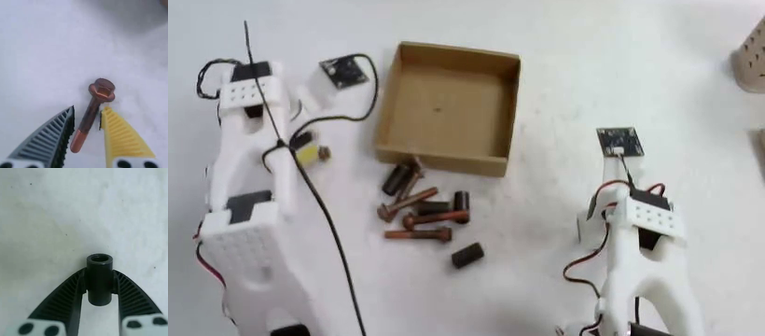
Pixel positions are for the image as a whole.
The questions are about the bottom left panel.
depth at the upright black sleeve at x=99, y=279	115 mm
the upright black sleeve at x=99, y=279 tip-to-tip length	40 mm
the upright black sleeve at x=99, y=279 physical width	22 mm
